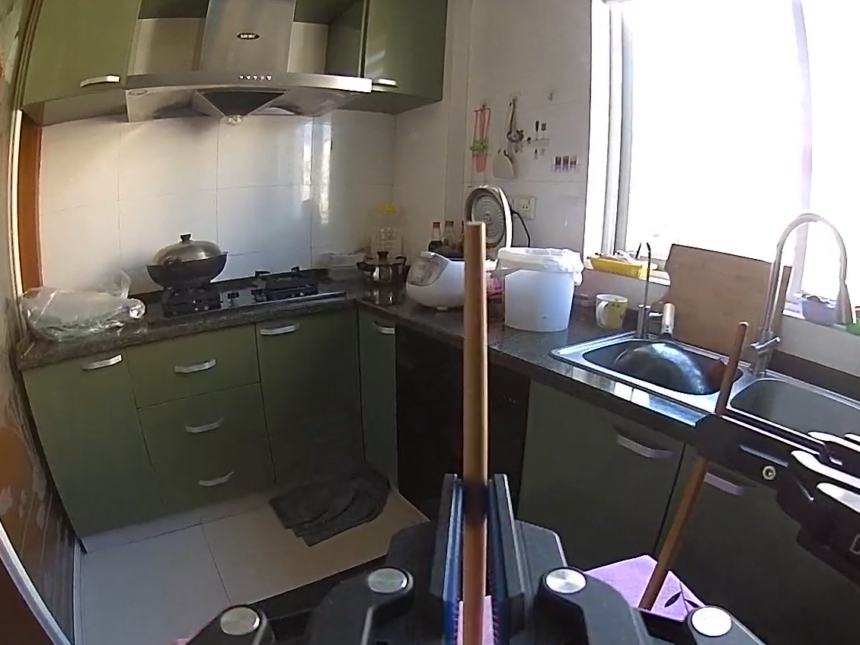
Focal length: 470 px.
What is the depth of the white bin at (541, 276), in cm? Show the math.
True span ≈ 19.4 cm
Edge pixels: (504, 290), (573, 290)
Span in pixels = 573 − 504 = 69 px
Distance from the camera = focal length × true span ÷ span in pixels = 470 × 19.4 ÷ 69 = 132.1 cm
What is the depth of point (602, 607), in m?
0.072
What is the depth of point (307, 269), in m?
1.991
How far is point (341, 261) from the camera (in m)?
2.043
